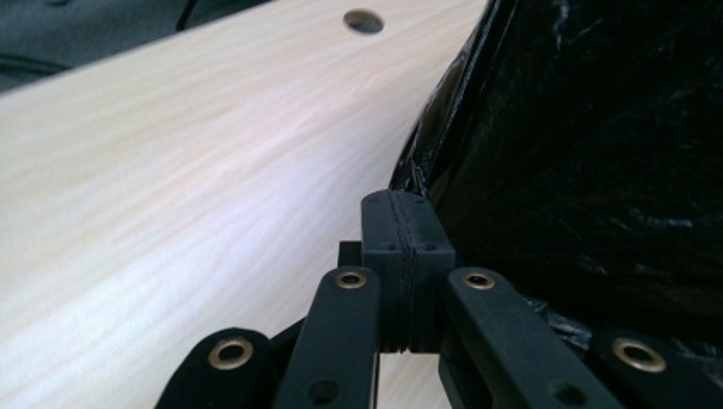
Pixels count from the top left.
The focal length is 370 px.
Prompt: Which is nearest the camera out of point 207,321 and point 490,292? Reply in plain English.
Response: Should be point 490,292.

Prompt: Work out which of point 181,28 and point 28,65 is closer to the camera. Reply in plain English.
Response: Pretty sure it's point 28,65.

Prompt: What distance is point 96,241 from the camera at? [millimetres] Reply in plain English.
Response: Approximately 265 mm.

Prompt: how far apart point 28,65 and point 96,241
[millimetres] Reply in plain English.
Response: 1296 mm or so.

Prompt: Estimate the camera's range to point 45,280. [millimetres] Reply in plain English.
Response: It's about 247 mm away.

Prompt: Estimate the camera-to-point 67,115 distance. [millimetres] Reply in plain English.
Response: Depth: 315 mm.

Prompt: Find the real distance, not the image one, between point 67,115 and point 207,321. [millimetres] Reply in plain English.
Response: Best guess: 225 mm.

